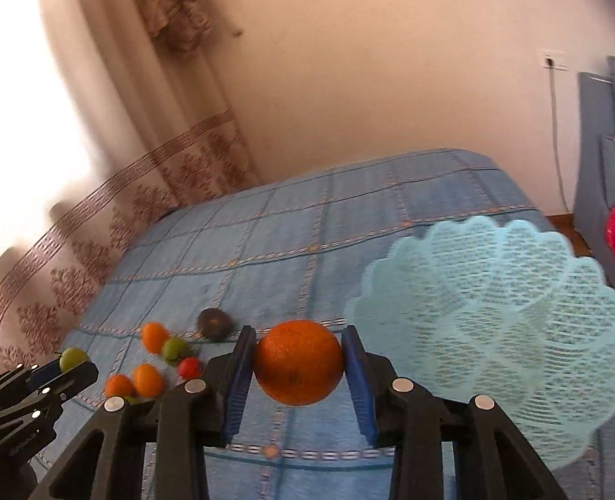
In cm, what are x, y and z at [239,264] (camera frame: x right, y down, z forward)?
(-9.9, 2.1, 39.7)

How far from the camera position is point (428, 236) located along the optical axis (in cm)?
23.2

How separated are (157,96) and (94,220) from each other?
45.8cm

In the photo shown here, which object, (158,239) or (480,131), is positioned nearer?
(158,239)

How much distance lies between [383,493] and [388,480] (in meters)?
0.010

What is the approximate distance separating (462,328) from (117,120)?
33.75 inches

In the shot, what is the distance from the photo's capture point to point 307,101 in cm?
105.6

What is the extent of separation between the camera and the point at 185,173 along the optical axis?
0.859 metres

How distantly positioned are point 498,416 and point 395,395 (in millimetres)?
34

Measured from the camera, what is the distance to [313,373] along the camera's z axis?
10.1cm

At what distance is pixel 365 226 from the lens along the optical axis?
368 mm

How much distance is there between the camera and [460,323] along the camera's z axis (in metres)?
0.202

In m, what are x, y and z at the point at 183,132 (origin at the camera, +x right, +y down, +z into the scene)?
(-0.409, -0.399, 0.801)

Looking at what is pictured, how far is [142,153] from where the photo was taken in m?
0.648

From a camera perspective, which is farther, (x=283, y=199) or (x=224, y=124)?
(x=224, y=124)

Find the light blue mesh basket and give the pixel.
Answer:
[494,321]

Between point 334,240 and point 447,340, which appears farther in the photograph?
point 334,240

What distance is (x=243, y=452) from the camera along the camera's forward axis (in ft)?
0.585
